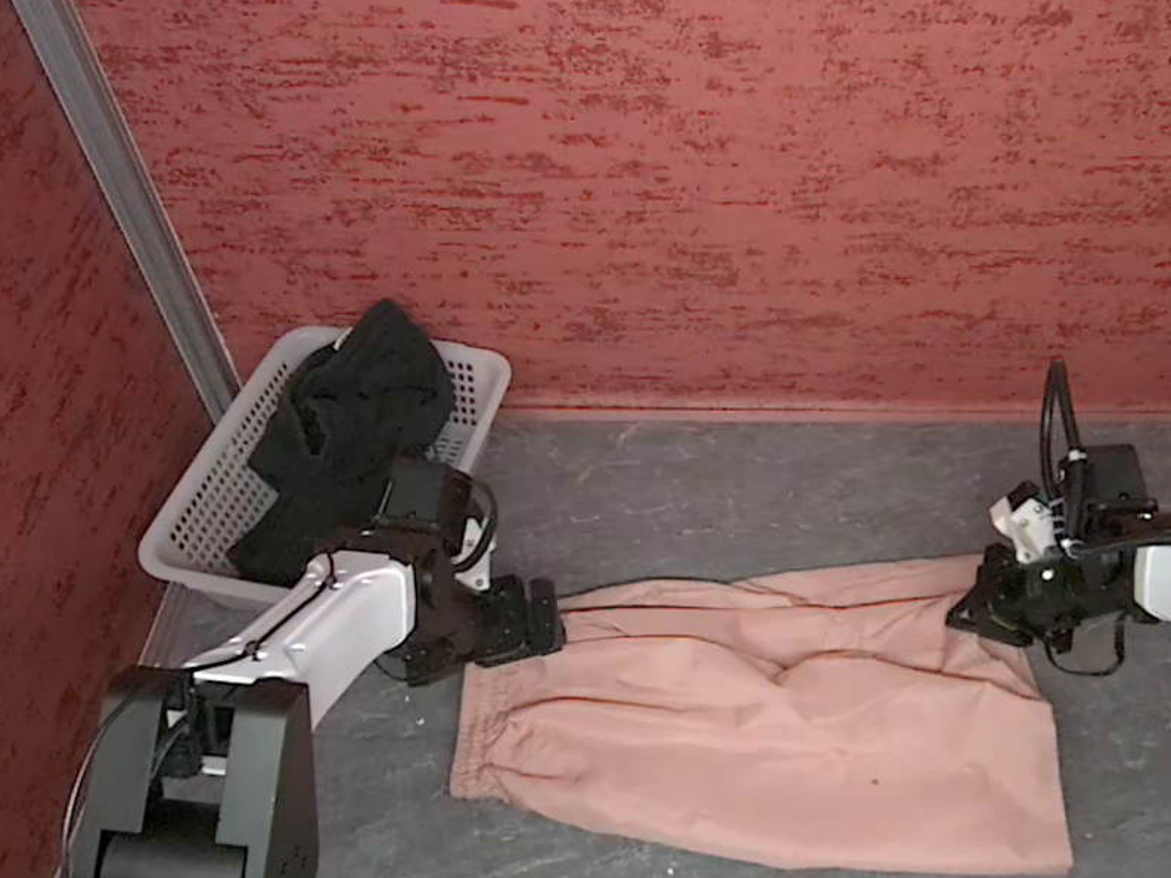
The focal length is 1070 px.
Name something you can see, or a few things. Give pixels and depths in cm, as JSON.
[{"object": "black shorts in basket", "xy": [375, 396], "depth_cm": 112.4}]
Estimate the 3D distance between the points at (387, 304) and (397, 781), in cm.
50.0
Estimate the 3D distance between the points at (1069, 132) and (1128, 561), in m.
0.46
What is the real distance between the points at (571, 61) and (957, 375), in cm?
55.4
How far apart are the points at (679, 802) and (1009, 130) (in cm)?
67.4
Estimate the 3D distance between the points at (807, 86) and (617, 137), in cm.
18.0
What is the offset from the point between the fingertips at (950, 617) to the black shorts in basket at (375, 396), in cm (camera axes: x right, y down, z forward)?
-57.4, -22.1, 13.1
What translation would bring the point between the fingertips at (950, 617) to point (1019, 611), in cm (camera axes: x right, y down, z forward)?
3.4, -1.4, -10.0
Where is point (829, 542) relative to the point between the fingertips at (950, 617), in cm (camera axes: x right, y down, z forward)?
-9.6, -6.7, 13.7
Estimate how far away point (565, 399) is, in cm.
126.5
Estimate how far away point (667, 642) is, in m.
0.95
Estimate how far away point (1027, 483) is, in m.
0.96
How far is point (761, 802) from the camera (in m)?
0.90
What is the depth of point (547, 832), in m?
0.92
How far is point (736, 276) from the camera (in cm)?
111.5
